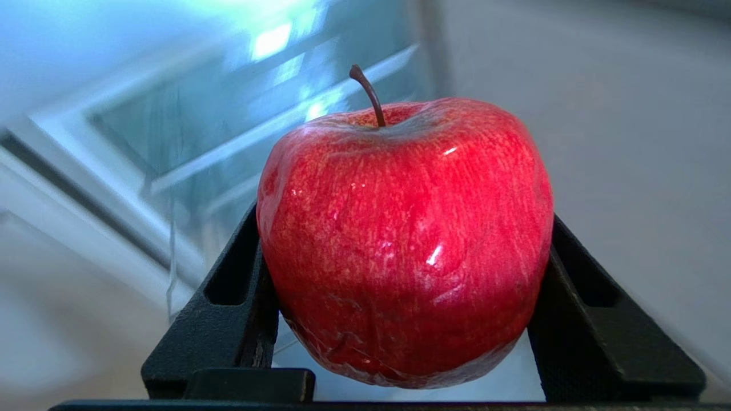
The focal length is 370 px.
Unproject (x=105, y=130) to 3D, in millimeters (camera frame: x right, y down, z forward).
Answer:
(-339, -97, 480)

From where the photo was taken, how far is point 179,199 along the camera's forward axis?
0.58 metres

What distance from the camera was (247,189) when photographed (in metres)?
0.62

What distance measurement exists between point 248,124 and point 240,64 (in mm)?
91

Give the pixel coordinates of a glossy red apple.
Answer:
(405,239)

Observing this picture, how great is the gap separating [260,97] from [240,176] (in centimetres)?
13.7

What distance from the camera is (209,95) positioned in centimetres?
50.8

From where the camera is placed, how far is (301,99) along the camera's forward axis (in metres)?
0.57

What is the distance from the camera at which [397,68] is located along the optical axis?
1.823 ft

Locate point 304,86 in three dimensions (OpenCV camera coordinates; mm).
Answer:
(-93, -179, 557)

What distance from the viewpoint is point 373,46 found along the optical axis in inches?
21.29

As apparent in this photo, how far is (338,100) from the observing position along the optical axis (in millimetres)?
590

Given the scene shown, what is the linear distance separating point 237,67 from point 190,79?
0.206 feet

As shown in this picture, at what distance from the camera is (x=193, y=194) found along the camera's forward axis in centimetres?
59.0

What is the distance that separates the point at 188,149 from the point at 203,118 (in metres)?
0.05
